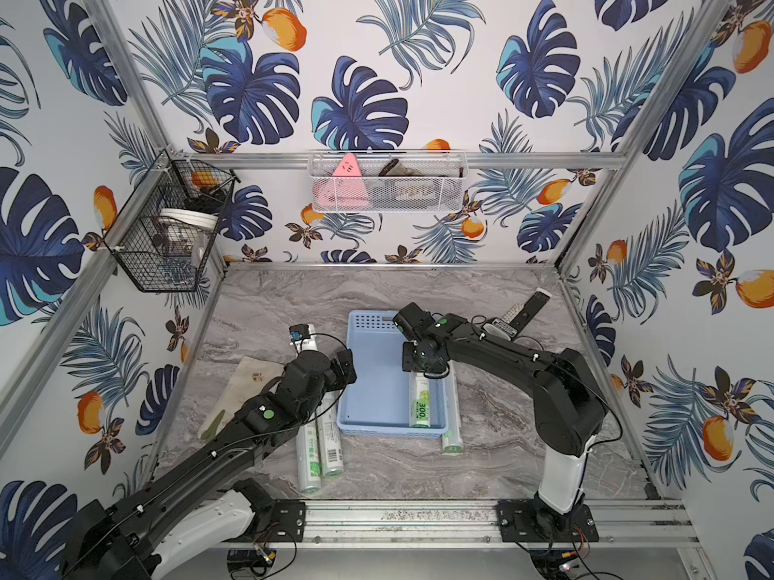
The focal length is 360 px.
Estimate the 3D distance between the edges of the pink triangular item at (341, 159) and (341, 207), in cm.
11.6
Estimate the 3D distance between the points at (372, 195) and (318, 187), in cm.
15.4
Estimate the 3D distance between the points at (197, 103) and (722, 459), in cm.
134.6
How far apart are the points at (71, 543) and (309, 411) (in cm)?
32.3
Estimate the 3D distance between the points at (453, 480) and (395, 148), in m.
0.836
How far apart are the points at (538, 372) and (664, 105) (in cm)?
77.2
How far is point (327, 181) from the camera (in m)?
0.934
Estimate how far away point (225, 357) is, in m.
1.013
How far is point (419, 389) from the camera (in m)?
0.847
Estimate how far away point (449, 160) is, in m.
0.927
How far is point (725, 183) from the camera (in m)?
0.691
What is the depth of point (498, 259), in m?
1.290
